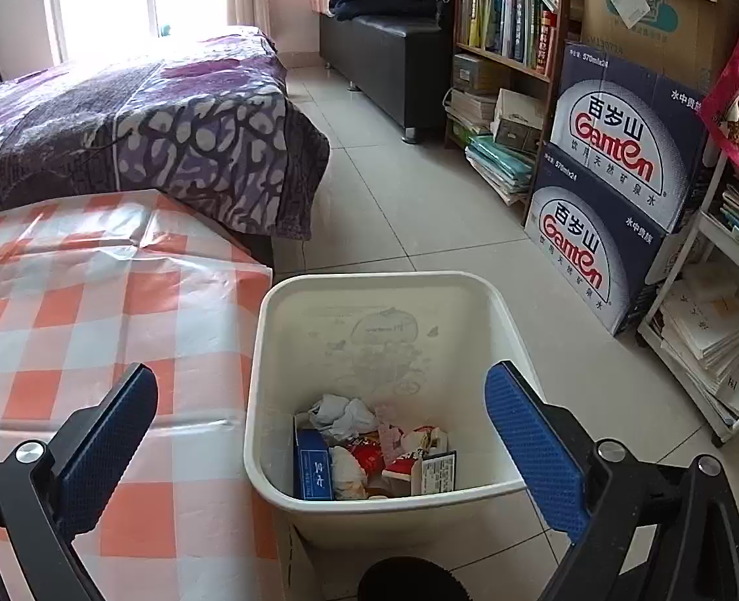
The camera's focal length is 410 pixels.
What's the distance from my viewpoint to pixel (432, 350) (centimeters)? Around 46.1 centimeters
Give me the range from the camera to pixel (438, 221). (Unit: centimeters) Around 95.4 centimeters
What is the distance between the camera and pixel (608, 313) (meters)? Around 0.696 meters
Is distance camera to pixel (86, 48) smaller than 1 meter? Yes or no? No
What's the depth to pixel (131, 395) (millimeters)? Around 86 millimeters
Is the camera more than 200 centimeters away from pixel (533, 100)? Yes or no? No
